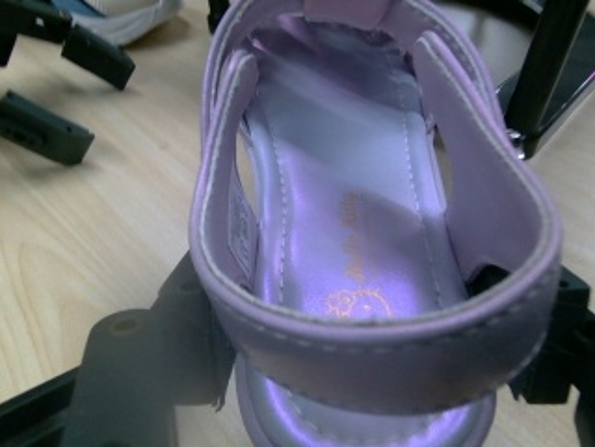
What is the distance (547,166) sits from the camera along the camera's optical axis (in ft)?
0.635

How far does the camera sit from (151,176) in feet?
0.691

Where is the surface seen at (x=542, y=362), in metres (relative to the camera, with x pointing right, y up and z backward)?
(0.044, -0.025, -0.071)

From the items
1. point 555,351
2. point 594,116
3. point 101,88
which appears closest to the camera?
point 555,351

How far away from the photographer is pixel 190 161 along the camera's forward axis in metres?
0.216

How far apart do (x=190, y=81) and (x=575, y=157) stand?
237 millimetres

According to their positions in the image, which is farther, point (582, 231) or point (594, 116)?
point (594, 116)

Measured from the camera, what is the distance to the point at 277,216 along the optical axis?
0.354 ft

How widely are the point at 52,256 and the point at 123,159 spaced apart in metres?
0.067

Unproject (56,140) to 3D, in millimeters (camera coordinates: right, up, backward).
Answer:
(-118, 41, -203)

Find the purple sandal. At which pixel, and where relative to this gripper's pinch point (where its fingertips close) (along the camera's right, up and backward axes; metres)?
(361, 231), offset (0.002, 0.004, 0.012)

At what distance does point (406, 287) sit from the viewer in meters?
0.091

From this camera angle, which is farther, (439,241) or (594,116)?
(594,116)

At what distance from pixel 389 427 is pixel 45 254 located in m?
0.163

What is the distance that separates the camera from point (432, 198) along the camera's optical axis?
10.4cm

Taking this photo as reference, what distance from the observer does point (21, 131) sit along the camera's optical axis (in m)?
0.196

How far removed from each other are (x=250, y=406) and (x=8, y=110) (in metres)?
0.187

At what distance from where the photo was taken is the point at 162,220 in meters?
0.187
